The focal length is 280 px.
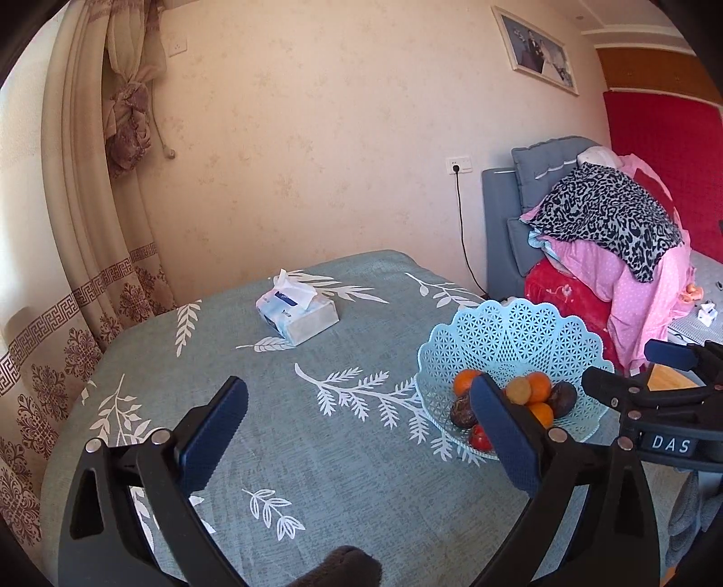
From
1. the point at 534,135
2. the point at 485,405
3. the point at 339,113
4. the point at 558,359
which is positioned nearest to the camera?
the point at 485,405

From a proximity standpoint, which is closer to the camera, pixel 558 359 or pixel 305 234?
pixel 558 359

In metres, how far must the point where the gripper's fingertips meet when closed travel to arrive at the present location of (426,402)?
0.137

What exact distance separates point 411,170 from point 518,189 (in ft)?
2.226

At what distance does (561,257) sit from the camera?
1103mm

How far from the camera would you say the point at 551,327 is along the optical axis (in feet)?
0.927

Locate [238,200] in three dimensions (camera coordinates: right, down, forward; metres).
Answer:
(-0.500, -0.405, 1.031)

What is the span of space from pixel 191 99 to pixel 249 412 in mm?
1224

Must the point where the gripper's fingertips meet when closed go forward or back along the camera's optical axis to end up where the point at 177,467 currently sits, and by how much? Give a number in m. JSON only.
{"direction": "back", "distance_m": 0.074}

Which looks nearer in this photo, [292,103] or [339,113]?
[292,103]

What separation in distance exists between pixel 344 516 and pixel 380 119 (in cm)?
137.7

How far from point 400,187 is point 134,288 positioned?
119.1cm

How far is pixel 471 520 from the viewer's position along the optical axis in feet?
0.523

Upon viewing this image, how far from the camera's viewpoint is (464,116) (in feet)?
4.003

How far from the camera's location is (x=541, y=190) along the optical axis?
49.11 inches

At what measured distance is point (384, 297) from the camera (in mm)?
507

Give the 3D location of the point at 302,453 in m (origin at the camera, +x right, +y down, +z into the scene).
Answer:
(-0.058, 0.160, 0.252)

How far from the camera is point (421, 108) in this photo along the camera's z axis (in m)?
1.140

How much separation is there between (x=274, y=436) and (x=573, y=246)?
140.3cm

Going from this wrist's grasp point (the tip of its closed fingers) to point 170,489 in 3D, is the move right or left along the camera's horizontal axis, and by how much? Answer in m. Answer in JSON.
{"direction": "left", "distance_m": 0.045}

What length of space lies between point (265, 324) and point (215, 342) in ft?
0.333

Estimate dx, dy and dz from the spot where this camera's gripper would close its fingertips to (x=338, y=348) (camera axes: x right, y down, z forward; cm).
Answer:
(-2.9, 3.8, 26.8)

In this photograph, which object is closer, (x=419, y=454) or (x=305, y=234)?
(x=419, y=454)

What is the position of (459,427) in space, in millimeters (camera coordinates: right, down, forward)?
(92, 118, 222)

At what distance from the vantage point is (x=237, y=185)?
100.8 cm

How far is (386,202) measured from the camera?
1.261 metres

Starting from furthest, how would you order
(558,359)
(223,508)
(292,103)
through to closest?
(292,103) > (558,359) > (223,508)
